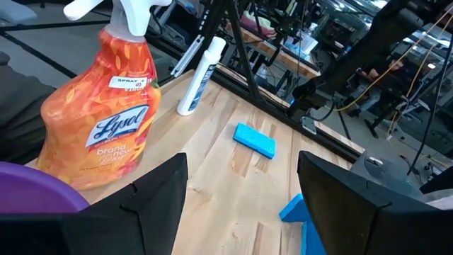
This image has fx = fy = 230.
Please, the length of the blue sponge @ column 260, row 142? about 4.1 in
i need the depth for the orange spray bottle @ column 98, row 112 about 9.0 in
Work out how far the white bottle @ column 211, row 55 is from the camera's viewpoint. about 17.8 in
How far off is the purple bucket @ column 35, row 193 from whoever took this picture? about 5.9 in
